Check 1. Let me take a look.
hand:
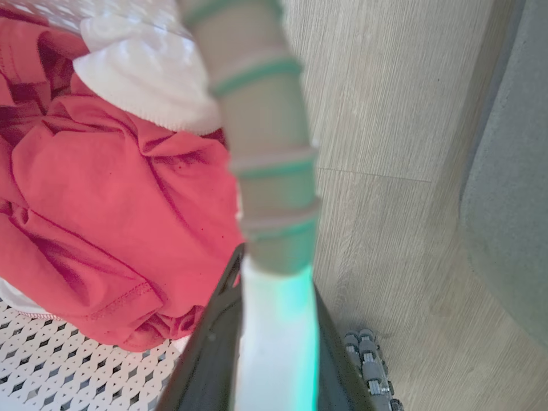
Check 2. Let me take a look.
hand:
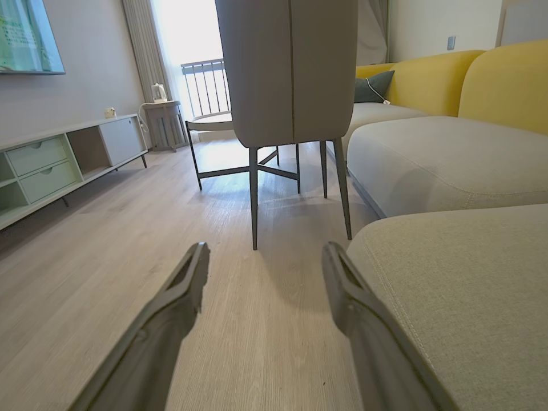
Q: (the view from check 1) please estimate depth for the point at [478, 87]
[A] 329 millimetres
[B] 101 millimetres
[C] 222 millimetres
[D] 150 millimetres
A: [A] 329 millimetres
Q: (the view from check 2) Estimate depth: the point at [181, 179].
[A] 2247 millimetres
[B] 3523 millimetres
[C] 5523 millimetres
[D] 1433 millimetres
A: [A] 2247 millimetres
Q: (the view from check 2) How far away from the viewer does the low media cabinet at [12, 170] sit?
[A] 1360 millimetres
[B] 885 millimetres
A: [A] 1360 millimetres
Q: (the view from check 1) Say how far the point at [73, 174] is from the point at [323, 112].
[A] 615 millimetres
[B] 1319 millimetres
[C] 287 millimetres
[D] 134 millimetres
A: [C] 287 millimetres
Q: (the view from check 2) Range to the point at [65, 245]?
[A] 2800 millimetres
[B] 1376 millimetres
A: [B] 1376 millimetres
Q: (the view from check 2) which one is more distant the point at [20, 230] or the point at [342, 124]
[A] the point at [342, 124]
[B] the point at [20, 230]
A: [B] the point at [20, 230]
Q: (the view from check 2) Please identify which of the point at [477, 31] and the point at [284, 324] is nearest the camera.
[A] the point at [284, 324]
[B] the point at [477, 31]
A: [A] the point at [284, 324]
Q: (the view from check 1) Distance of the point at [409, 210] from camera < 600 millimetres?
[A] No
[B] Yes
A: [B] Yes
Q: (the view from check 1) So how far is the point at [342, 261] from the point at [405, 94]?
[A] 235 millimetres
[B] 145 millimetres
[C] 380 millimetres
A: [A] 235 millimetres
